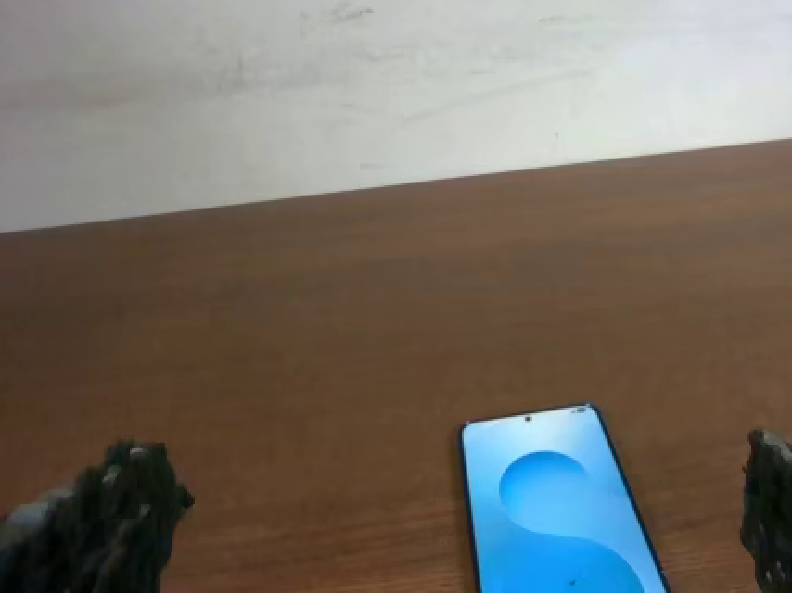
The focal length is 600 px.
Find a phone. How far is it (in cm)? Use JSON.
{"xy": [561, 540], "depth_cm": 25.8}
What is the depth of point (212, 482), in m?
0.309
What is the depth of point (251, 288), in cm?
47.0
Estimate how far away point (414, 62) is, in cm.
55.2
